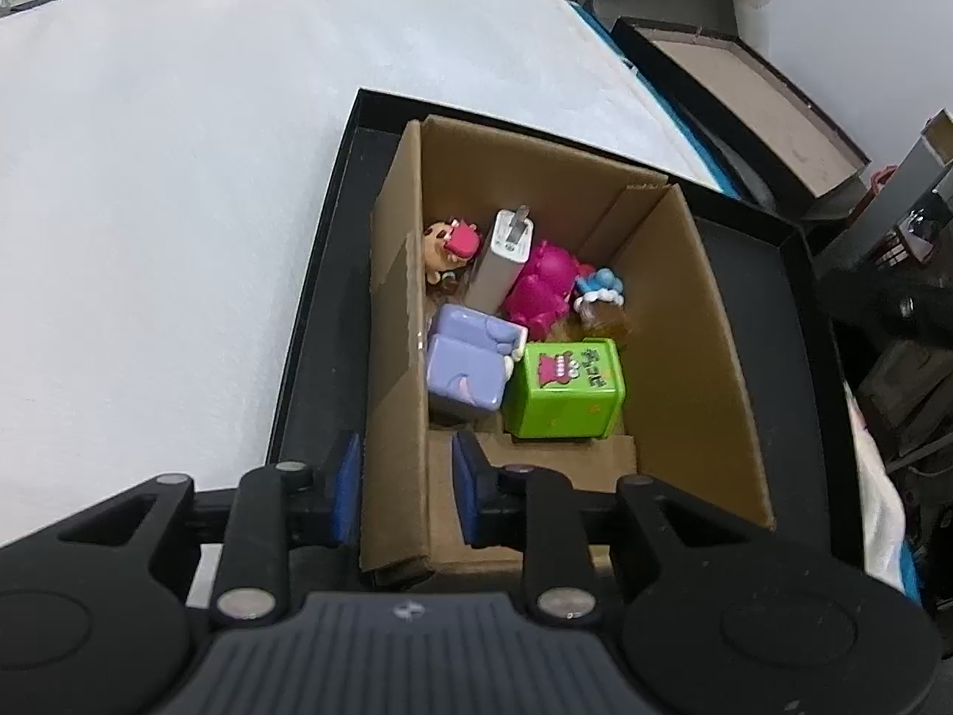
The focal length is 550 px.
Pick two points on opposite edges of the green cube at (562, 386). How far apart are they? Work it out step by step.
Real size: about 4.7 cm
Endpoints: (562, 343), (564, 437)
Size in the image = sqrt((564 - 562)^2 + (437 - 343)^2) = 94 px
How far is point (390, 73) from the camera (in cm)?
43.4
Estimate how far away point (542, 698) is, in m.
0.044
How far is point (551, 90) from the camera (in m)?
0.475
